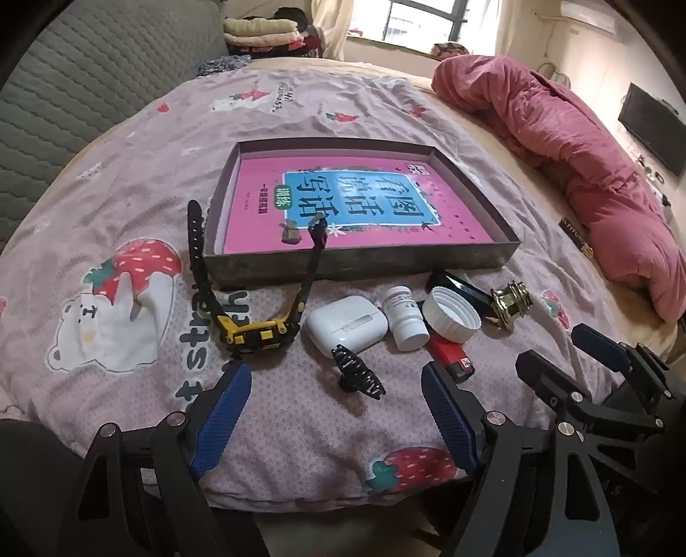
Q1. Let me know the depth of point 305,117. In m, please.
A1. 0.431 metres

Q2. how far away is point 538,432 from the camera in this shot
In m, please.
A2. 0.064 metres

Q3. From this vantage point, how far off is point 451,444, in m?
A3. 0.078 metres

